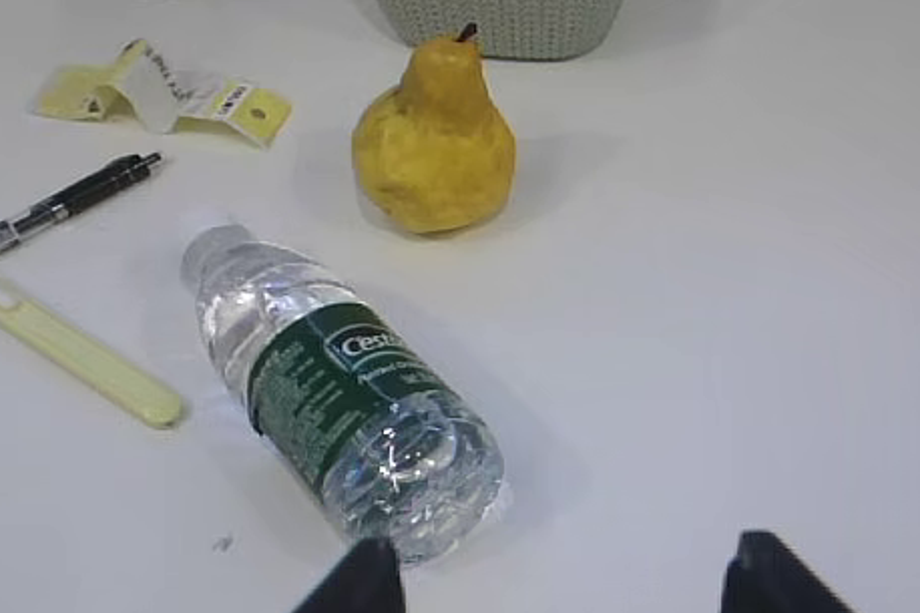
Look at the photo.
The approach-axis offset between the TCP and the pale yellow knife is 10.4 inches.
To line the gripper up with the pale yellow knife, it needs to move 6.9 inches to the left.
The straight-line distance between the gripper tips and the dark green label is 9.2 inches.
